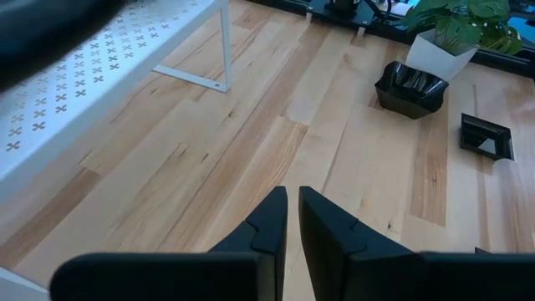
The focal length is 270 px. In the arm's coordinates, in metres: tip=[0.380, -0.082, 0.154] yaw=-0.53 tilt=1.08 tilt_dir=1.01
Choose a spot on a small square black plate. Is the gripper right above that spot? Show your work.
Small square black plate: at (486, 137)
Spot straight below the gripper: below the picture
Offset right in the picture ≈ 0.290 m
Offset up in the picture ≈ 0.197 m
Picture right, in the arm's axes = (cos(yaw), sin(yaw)) = (cos(-0.53), sin(-0.53)) = (0.863, -0.506)
Picture up, in the arm's axes = (-sin(yaw), cos(yaw)) = (0.506, 0.863)
Move = offset right × picture right + offset up × picture up = 0.290 × (0.863, -0.506) + 0.197 × (0.506, 0.863) = (0.350, 0.023) m
Target = tip + move = (0.380, -0.082) + (0.350, 0.023) = (0.730, -0.059) m
Length of the move = √(0.350² + 0.023²) = 0.351 m
Lined up (within 0.02 m)? 0.351 ≥ 0.02, so no
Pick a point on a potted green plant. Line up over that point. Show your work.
Potted green plant: at (465, 25)
Spot straight below the gripper: below the picture
Offset right in the picture ≈ 0.247 m
Offset up in the picture ≈ 0.297 m
Picture right, in the arm's axes = (cos(yaw), sin(yaw)) = (cos(-0.53), sin(-0.53)) = (0.863, -0.506)
Picture up, in the arm's axes = (-sin(yaw), cos(yaw)) = (0.506, 0.863)
Move = offset right × picture right + offset up × picture up = 0.247 × (0.863, -0.506) + 0.297 × (0.506, 0.863) = (0.363, 0.131) m
Target = tip + move = (0.380, -0.082) + (0.363, 0.131) = (0.743, 0.049) m
Length of the move = √(0.363² + 0.131²) = 0.386 m
Lined up to begin with (within 0.02 m)? 0.386 ≥ 0.02, so no
